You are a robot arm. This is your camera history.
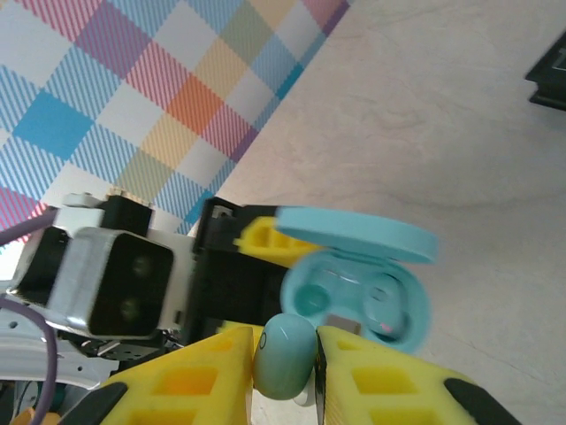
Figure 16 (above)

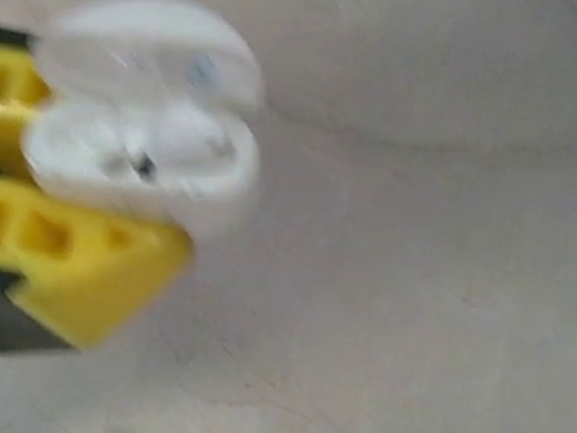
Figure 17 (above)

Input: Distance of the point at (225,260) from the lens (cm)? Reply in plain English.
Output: By my estimate, the point at (225,260) is 36.4 centimetres from the camera.
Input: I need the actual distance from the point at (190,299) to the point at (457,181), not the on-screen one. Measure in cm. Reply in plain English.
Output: Taking depth into account, the point at (190,299) and the point at (457,181) are 14.5 centimetres apart.
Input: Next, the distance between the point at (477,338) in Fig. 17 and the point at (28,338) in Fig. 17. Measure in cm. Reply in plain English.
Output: The point at (477,338) in Fig. 17 and the point at (28,338) in Fig. 17 sit about 22.3 centimetres from each other.
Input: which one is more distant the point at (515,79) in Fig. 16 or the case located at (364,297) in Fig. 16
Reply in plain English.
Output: Of the point at (515,79) in Fig. 16 and the case located at (364,297) in Fig. 16, the more remote from the camera is the point at (515,79) in Fig. 16.
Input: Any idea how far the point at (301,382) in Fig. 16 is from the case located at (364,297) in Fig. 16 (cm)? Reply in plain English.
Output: From the point at (301,382) in Fig. 16 to the case located at (364,297) in Fig. 16 it is 5.4 centimetres.
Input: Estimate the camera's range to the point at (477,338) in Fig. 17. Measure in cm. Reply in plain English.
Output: Seen from the camera, the point at (477,338) in Fig. 17 lies at a depth of 32.5 centimetres.
